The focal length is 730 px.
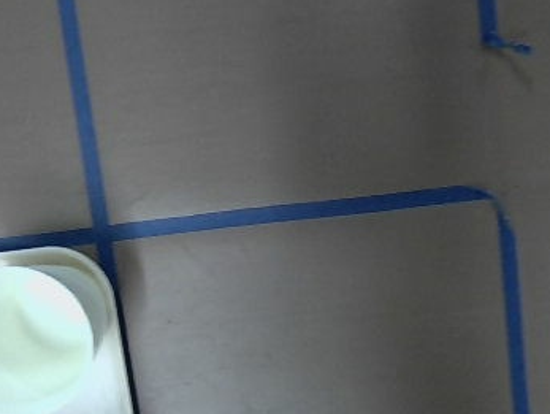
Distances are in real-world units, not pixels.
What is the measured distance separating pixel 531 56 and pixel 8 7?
30.2 cm

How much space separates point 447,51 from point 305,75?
3.28 inches

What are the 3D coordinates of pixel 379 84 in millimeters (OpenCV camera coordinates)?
(61, -71, 434)

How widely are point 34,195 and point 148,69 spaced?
10.1 cm

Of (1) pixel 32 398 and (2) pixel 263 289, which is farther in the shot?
(2) pixel 263 289

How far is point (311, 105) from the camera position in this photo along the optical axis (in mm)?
435

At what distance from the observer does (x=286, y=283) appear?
0.441 meters

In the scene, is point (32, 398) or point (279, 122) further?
point (279, 122)

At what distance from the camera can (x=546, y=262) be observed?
44.1cm

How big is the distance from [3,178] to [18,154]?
17mm

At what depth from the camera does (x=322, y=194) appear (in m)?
0.438

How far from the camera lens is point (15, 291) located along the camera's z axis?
0.440 meters

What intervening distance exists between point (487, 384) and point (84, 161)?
0.278 metres

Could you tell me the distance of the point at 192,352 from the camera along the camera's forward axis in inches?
17.48

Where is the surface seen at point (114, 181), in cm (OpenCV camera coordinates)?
(-9.5, -1.5, 43.8)

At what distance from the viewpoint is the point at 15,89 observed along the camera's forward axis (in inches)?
17.08

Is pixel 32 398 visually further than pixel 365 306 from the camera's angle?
No

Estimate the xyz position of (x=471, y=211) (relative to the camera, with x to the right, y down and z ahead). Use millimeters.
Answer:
(117, 3, 439)

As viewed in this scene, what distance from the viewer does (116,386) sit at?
44.2 centimetres

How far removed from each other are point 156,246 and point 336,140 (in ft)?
0.409

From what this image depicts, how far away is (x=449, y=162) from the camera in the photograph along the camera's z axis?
437 mm
